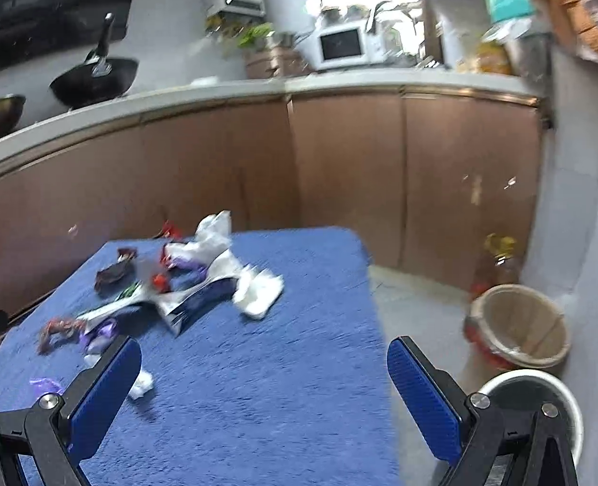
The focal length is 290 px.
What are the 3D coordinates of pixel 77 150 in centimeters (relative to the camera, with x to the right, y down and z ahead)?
(-48.2, -21.4, 49.2)

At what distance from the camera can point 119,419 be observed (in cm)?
21.7

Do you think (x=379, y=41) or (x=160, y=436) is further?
(x=379, y=41)

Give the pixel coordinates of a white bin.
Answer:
(530, 395)

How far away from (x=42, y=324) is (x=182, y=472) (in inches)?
16.32

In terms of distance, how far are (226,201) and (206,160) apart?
147 millimetres

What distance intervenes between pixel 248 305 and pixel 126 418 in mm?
197

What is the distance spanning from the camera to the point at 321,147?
1.044 metres

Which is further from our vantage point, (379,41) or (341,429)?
(379,41)

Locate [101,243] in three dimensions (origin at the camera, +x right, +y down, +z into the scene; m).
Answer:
(-0.467, -0.004, 0.585)

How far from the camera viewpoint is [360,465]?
0.580ft

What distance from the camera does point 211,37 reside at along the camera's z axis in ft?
4.092

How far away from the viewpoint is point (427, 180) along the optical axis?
0.860 metres

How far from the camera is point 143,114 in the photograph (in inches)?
23.71

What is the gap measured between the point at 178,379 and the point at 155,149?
0.596 m

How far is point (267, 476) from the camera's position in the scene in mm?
174

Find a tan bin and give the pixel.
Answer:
(518, 328)

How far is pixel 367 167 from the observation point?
3.181 feet

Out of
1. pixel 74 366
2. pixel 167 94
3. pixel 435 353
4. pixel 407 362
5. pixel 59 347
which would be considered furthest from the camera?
pixel 435 353
